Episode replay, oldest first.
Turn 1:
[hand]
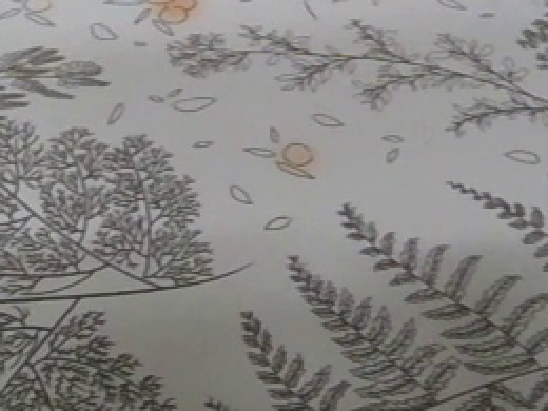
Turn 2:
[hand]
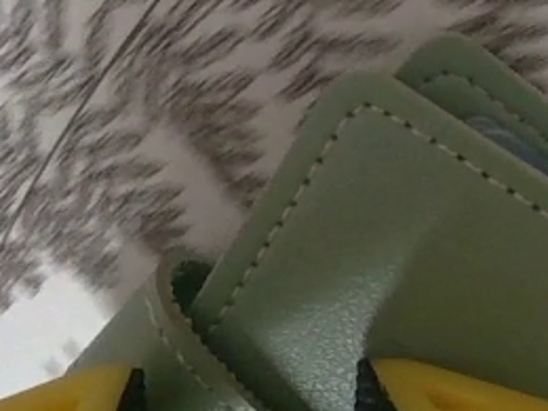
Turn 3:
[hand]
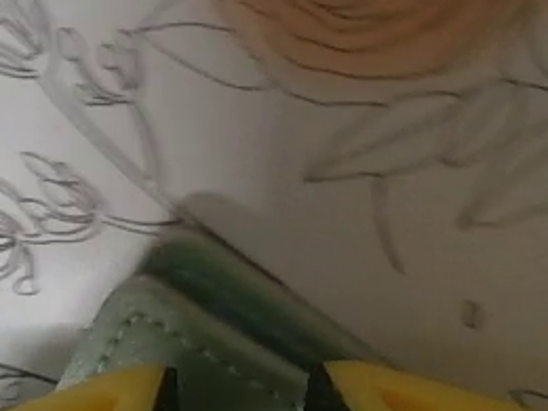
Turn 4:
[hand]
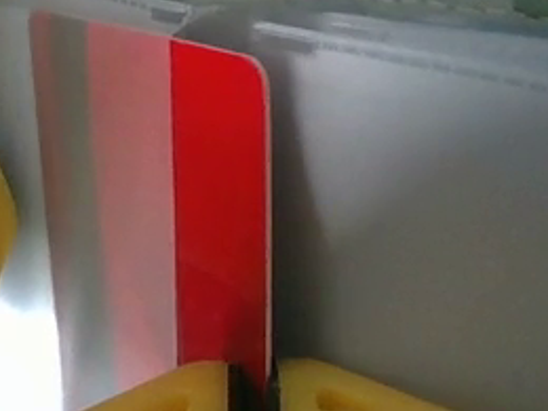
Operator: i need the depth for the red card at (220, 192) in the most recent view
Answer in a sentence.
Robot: The red card at (220, 192) in the most recent view has a depth from the camera of 9.7 centimeters.
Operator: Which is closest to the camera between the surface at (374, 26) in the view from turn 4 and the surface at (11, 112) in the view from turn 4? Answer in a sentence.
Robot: The surface at (374, 26) in the view from turn 4 and the surface at (11, 112) in the view from turn 4 differ in depth, and the closer of them is the surface at (374, 26) in the view from turn 4.
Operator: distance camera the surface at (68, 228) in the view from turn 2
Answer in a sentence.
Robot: Measured from the camera, the surface at (68, 228) in the view from turn 2 is 11.2 centimeters away.
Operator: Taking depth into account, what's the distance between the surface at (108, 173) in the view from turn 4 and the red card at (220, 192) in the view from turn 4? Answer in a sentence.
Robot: In the real scene, the surface at (108, 173) in the view from turn 4 and the red card at (220, 192) in the view from turn 4 are separated by 2.3 centimeters, point to point.
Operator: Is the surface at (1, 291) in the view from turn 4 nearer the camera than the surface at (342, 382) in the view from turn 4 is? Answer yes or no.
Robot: No
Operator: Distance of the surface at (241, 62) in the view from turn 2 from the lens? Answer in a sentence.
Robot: The distance from the camera to the surface at (241, 62) in the view from turn 2 is 9.8 centimeters.
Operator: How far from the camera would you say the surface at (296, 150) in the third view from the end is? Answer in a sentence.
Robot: From the lens, the surface at (296, 150) in the third view from the end is about 9.0 centimeters away.
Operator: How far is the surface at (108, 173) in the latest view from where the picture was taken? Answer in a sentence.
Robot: The estimated depth of the surface at (108, 173) in the latest view from the camera is 11.2 centimeters.
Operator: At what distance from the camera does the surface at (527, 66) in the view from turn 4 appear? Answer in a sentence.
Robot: The z-distance from the camera to the surface at (527, 66) in the view from turn 4 is 7.6 centimeters.
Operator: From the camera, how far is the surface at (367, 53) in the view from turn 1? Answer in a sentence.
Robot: The depth of the surface at (367, 53) in the view from turn 1 is 23.7 centimeters.
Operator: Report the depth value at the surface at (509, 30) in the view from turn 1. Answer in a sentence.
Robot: The camera sees the surface at (509, 30) in the view from turn 1 at a depth of 24.6 centimeters.
